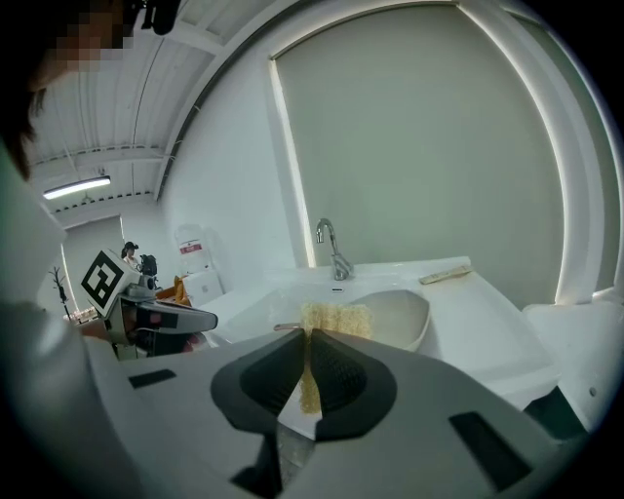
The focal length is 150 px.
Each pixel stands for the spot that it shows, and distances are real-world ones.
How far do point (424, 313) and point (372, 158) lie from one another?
2.252 feet

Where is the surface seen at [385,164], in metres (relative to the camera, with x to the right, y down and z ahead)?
(0.356, -0.424, 0.594)

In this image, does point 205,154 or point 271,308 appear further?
point 205,154

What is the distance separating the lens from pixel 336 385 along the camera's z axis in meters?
0.068

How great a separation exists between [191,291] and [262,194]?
1.050m

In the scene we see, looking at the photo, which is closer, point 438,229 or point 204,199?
point 438,229

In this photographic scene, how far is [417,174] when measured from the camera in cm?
53.7

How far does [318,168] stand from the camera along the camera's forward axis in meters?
0.755

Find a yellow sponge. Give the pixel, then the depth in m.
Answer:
[335, 319], 0.115 m

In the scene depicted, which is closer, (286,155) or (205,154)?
(286,155)

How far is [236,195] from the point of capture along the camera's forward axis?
2.929 feet

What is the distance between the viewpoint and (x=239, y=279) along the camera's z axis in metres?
1.082

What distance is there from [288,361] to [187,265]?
148.6 centimetres

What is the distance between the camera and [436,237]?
555mm

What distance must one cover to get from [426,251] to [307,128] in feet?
3.067

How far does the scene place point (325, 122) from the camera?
0.667m

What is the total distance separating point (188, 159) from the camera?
1188 millimetres

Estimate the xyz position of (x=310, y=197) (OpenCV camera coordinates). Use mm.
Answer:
(1, -323, 818)
